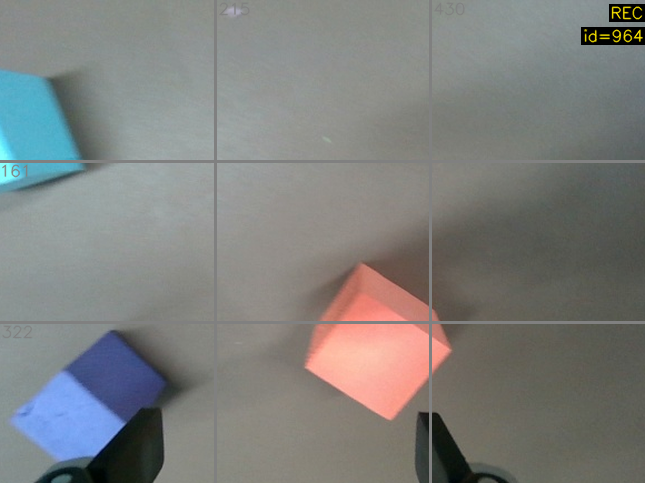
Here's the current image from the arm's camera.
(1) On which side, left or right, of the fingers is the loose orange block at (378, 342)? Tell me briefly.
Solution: Confirmed: right.
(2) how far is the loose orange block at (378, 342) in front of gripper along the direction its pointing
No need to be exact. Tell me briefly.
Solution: 85 mm from the fingertips.
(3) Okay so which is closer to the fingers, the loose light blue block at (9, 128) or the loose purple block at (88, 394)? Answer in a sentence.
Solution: The loose purple block is the closer one.
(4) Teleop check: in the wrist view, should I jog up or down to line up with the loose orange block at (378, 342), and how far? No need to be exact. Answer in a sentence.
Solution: That's 14 mm up, gripper frame.
